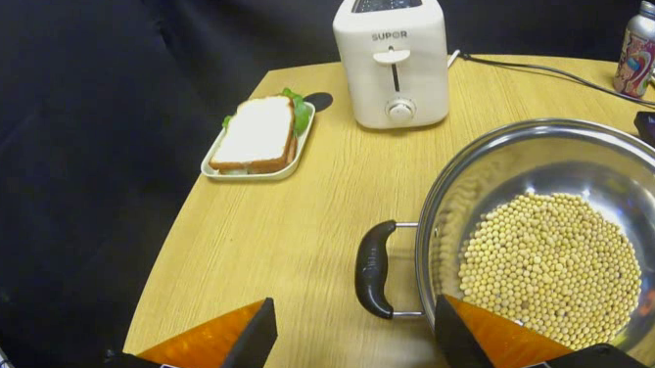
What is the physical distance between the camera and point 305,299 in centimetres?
25.0

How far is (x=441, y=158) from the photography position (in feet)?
1.06

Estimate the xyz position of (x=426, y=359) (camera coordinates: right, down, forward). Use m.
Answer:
(0.069, 0.151, 0.192)

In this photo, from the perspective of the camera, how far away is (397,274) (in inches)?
9.75

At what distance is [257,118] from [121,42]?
46.8cm

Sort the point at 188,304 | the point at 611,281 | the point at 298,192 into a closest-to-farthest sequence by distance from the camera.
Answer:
the point at 611,281 → the point at 188,304 → the point at 298,192

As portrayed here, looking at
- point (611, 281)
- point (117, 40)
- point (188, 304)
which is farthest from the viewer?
point (117, 40)

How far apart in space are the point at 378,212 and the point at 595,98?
0.40 meters

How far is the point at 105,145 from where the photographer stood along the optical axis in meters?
0.51

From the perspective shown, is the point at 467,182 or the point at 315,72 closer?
the point at 467,182

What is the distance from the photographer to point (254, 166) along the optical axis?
0.34 meters

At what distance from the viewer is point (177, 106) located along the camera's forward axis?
2.092ft

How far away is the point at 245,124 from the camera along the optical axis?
0.38 metres

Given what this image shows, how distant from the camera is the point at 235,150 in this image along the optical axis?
1.157 feet

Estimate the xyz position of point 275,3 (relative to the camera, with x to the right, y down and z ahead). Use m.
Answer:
(-0.113, -0.400, 0.516)

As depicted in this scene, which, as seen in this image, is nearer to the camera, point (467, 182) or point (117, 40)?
point (467, 182)

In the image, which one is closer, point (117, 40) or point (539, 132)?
point (539, 132)

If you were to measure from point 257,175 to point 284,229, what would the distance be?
0.08m

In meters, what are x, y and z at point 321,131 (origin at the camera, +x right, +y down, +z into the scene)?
(-0.008, -0.076, 0.398)

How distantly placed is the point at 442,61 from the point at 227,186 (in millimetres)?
294

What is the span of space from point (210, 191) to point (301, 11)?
432 millimetres

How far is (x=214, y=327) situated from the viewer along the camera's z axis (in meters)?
0.12

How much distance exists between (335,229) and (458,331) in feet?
0.63
